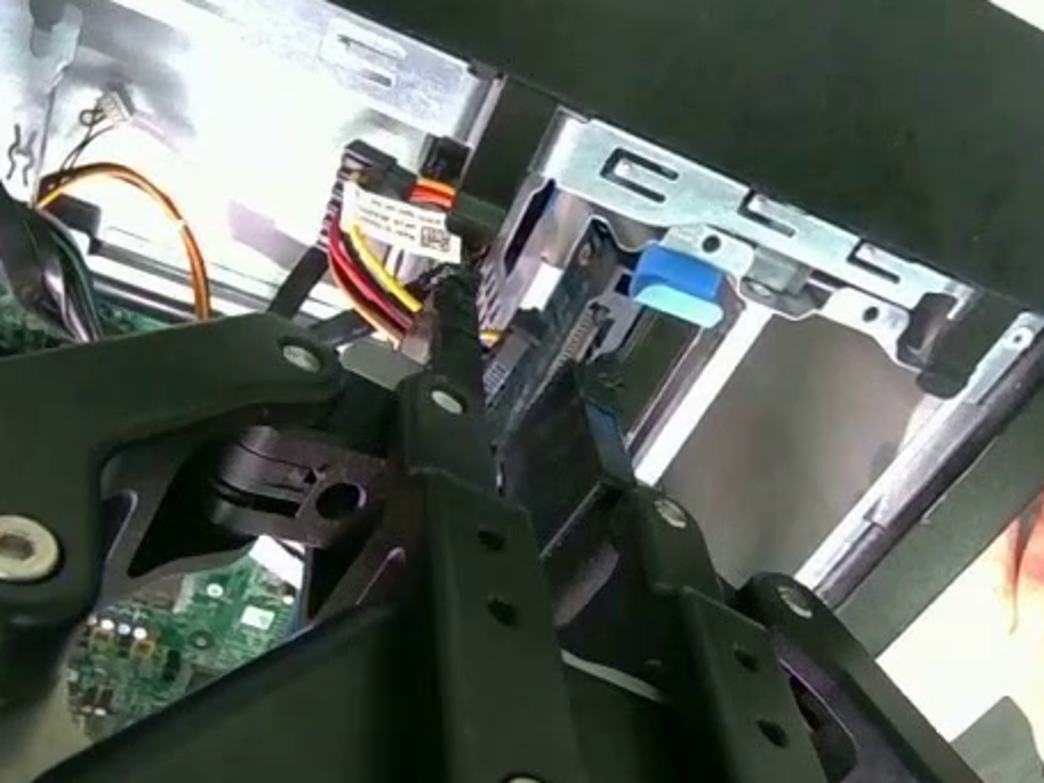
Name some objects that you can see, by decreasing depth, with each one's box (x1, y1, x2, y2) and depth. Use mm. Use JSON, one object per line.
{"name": "green circuit board", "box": [66, 559, 293, 739], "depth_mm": 419}
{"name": "white cable connector", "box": [94, 87, 135, 126], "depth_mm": 292}
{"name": "blue plastic latch", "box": [630, 243, 723, 327], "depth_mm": 162}

